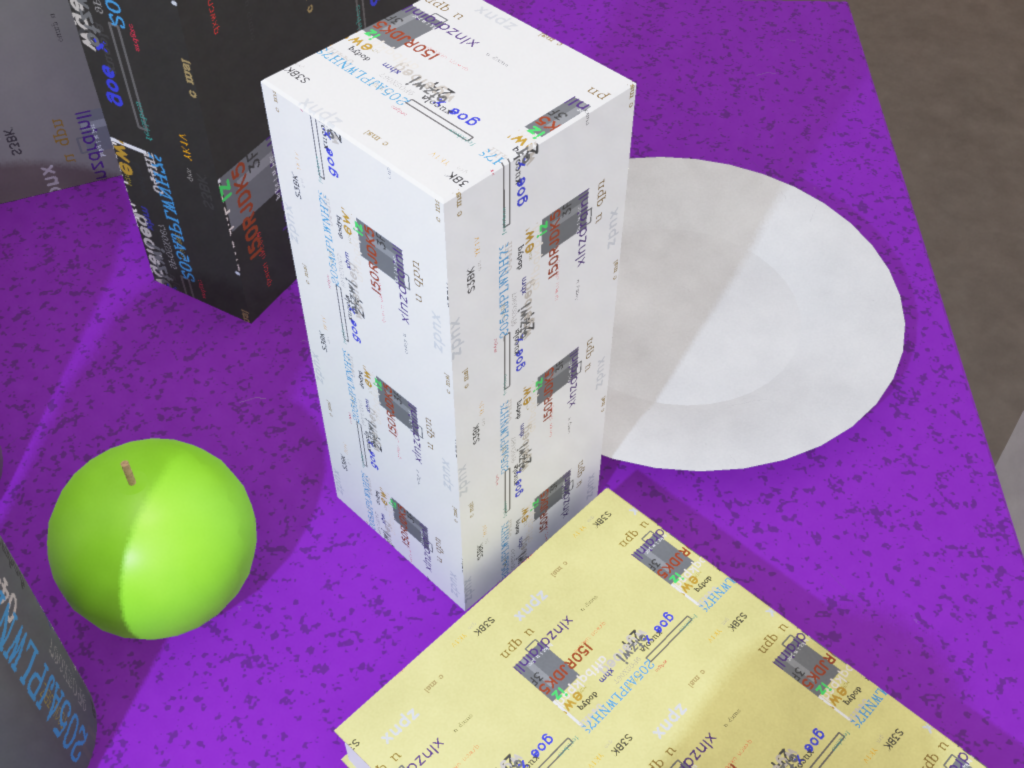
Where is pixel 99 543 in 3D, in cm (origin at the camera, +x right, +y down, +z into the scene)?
(-13.0, 5.0, 37.1)

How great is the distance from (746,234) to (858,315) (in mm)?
70

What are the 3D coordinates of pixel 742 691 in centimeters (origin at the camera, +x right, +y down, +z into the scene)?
(7.4, 9.9, 37.7)

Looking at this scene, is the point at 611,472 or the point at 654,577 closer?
the point at 654,577

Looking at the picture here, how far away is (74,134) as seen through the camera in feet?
1.83

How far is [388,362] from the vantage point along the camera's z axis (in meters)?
0.35

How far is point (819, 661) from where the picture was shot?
1.259 feet

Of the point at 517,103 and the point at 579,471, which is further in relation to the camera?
the point at 579,471

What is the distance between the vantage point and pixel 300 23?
1.525ft

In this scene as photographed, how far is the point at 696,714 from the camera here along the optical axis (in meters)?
0.37

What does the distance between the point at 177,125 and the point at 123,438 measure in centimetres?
12.7

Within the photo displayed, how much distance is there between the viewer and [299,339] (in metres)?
0.51

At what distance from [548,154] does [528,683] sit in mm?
173

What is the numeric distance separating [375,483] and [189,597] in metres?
0.07

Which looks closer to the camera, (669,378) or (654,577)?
(654,577)

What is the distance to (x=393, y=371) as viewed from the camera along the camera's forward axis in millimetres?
353

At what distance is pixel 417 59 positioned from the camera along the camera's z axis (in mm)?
319
